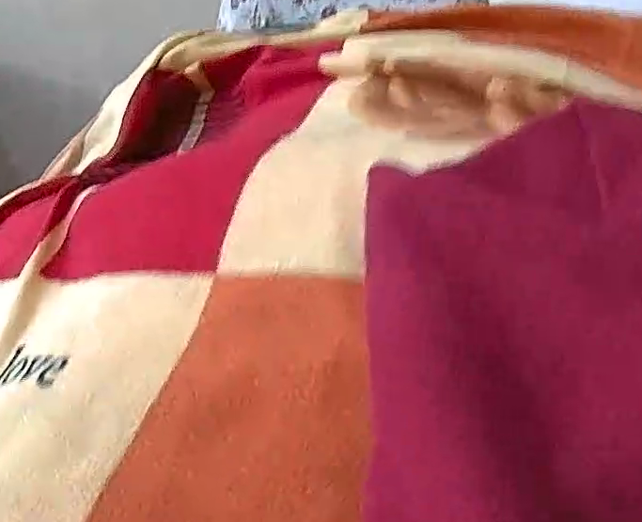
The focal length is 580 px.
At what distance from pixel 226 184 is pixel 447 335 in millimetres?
155

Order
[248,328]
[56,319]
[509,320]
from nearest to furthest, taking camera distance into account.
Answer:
[509,320] < [248,328] < [56,319]

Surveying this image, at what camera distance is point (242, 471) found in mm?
166

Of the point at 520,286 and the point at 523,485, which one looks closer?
the point at 523,485

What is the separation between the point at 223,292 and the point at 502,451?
0.443 ft

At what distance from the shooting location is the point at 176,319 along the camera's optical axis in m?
0.222

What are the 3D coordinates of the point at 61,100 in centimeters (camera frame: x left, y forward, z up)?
(67.9, 135.6, 44.6)

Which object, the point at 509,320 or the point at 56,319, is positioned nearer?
the point at 509,320

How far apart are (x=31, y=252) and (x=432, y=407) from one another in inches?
10.27

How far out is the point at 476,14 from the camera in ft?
1.399

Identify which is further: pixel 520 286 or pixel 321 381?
pixel 321 381

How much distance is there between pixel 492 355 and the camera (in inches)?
5.38

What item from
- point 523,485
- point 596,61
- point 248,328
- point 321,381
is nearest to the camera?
point 523,485

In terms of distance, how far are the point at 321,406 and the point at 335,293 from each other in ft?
0.146

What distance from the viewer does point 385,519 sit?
124mm

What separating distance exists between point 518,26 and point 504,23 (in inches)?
0.44

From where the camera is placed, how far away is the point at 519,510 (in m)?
0.107

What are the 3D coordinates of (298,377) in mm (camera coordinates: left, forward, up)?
(8, 188, -38)

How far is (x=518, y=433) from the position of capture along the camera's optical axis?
4.77 inches

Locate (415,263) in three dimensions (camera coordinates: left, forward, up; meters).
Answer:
(-0.026, 0.160, -0.001)

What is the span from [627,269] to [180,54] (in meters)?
0.396

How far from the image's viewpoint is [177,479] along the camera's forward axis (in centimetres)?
16.7

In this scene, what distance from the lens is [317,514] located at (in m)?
0.151
